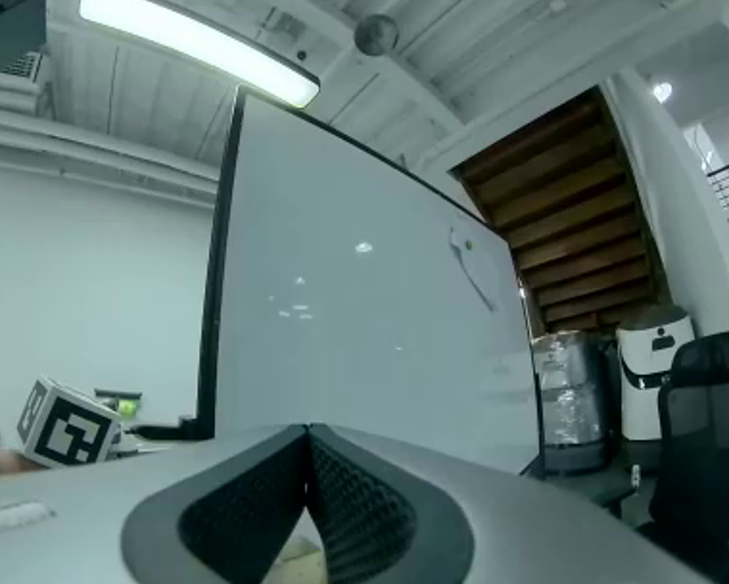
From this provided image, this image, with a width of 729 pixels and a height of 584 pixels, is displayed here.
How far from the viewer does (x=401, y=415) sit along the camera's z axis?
53.4 centimetres

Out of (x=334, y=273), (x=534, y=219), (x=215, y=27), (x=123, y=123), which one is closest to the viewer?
(x=334, y=273)

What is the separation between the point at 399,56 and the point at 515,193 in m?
1.47

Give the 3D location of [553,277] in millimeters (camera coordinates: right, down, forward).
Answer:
(1842, -130, 2667)

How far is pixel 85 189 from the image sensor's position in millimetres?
1492

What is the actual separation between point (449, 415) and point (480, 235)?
0.67 metres

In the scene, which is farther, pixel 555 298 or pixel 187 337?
pixel 555 298

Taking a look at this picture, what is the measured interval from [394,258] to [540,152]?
215.2cm

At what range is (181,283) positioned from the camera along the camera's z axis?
6.116 ft

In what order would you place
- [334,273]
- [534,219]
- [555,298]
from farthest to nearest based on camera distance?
[555,298]
[534,219]
[334,273]

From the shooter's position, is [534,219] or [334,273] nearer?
[334,273]

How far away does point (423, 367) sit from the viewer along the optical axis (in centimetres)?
61.3

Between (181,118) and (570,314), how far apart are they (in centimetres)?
384.0

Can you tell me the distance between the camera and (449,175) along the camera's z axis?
7.221 feet

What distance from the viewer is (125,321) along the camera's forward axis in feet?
4.95

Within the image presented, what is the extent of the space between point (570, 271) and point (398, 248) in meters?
2.67

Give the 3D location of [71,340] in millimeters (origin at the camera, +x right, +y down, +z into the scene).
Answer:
(-1784, 326, 1230)

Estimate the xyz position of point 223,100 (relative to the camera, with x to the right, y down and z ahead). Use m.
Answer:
(-0.866, -1.248, 1.511)

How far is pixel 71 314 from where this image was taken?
126.9 centimetres

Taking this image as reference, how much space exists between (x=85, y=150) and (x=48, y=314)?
3.610ft

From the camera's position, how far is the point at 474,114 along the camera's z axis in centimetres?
172.1

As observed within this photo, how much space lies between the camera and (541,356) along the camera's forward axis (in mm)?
2152
